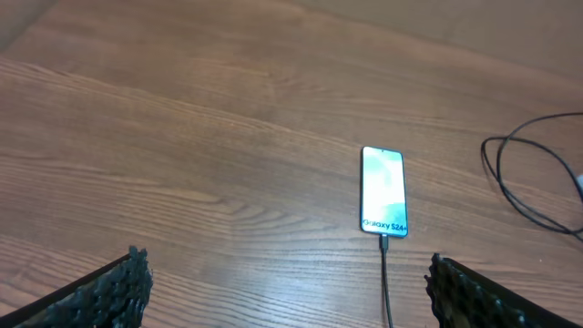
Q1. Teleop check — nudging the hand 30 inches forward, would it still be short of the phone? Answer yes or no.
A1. No.

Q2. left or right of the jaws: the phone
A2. Right.

